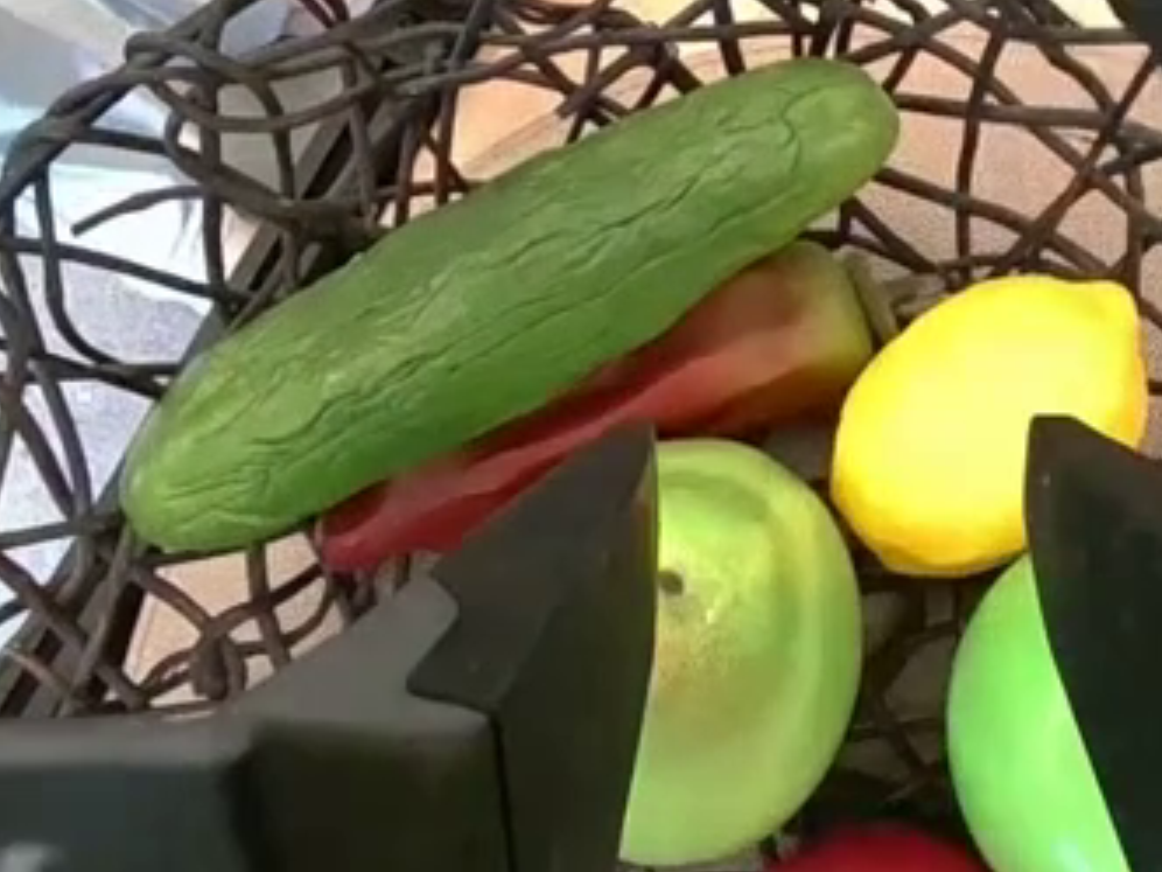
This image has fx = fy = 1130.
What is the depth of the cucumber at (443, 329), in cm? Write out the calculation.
Real size: about 16.0 cm
Edge pixels: (124, 494), (886, 102)
Size in the image = sqrt((886 - 124)^2 + (494 - 102)^2) = 857 px
Distance from the camera = focal length * real size / size in the image = 1130 * 16.0 / 857 = 21.1 cm
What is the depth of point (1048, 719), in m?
0.175
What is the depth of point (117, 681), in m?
0.230
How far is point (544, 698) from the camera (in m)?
0.065
